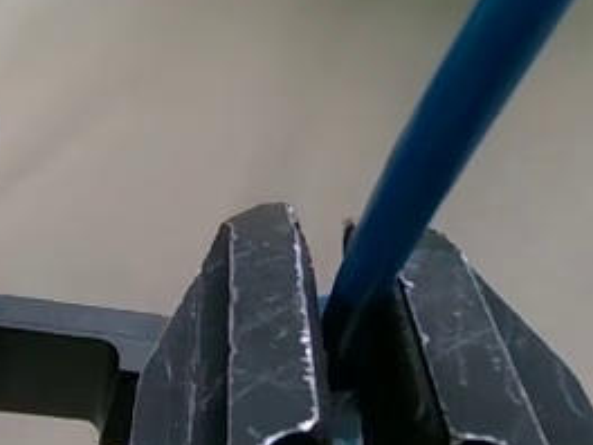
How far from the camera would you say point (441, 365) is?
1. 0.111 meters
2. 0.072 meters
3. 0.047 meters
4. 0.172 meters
2

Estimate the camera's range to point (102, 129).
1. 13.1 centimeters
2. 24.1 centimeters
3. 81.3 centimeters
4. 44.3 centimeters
2

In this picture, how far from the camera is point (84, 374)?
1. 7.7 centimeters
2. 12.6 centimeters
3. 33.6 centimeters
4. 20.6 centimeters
2

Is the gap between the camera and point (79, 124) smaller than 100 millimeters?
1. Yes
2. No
2

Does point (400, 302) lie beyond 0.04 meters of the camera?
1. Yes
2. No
1

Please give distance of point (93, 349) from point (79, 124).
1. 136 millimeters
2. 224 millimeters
1

